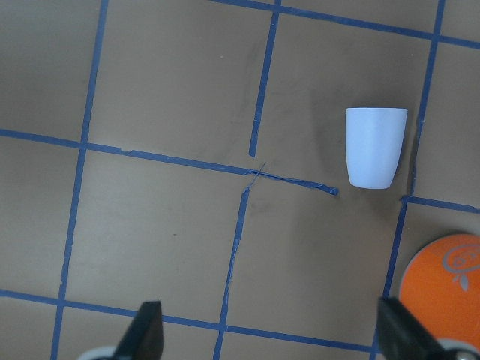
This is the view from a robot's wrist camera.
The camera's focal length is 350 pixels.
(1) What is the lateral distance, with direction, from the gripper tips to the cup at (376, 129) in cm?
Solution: For the cup at (376, 129): 15.8 centimeters right.
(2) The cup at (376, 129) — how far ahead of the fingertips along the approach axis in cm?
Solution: 29.9 centimeters forward.
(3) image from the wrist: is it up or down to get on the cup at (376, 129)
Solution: Up, in the camera frame.
